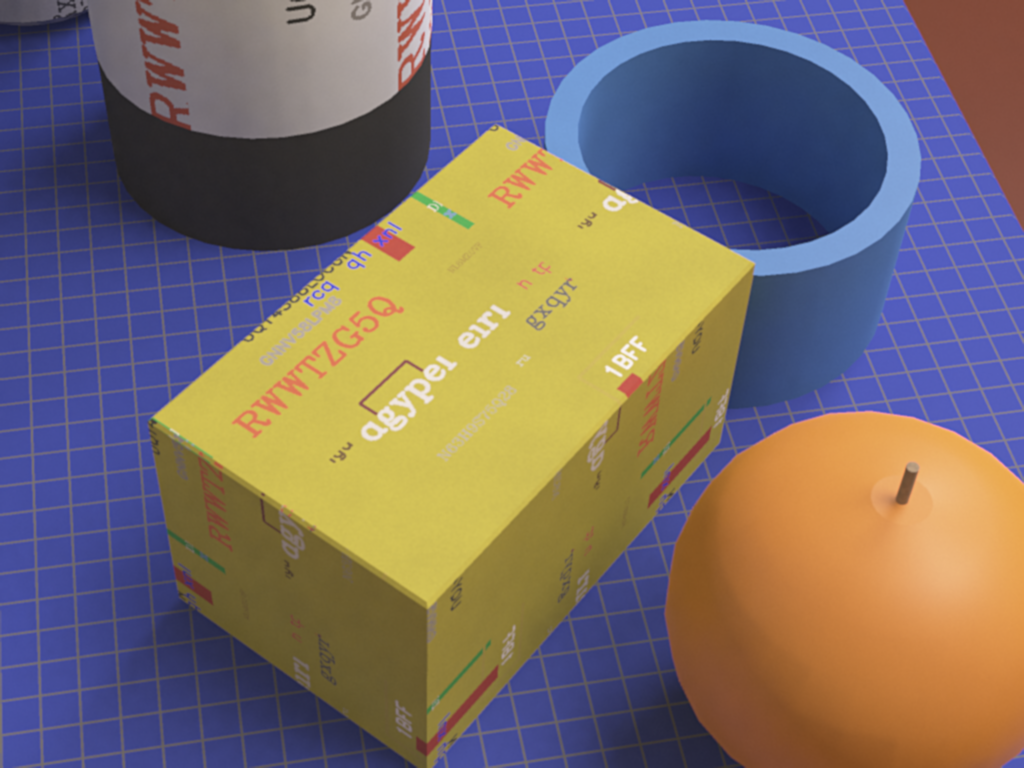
point x=407, y=117 range from camera ... 47.8 cm.
spatial distance point x=474, y=584 to the box seen at x=450, y=436 ... 3.1 cm.
the box seen at x=450, y=436 depth value ... 36.3 cm.
